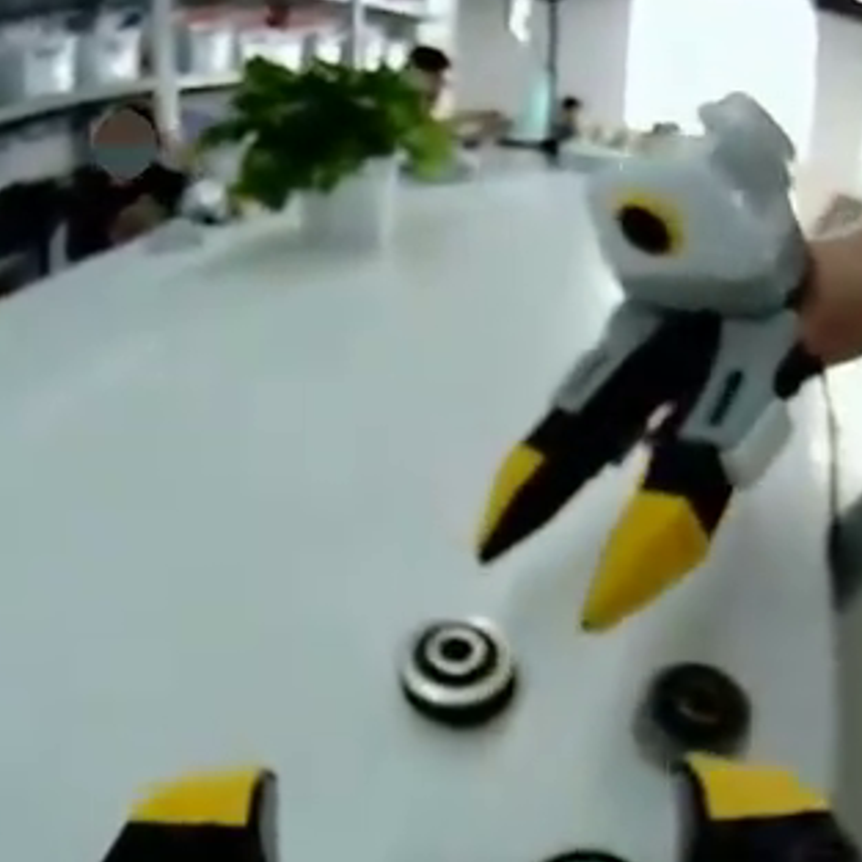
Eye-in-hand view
**Question:** If a scanner bar swept this photo starting at its right side, which would it pass over sooner, the silvery metal wheel or the potted plant? Answer in JSON.
**Answer:** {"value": "the silvery metal wheel"}

**Question:** In OpenGL-style texture coordinates with v = 0 at the bottom of the image, which has the smaller v, the silvery metal wheel or the potted plant? Answer in JSON.
**Answer:** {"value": "the silvery metal wheel"}

**Question:** Sliding the silvery metal wheel away from the potted plant? Push it right or left, as the camera sees it? Answer in JSON.
**Answer:** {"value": "right"}

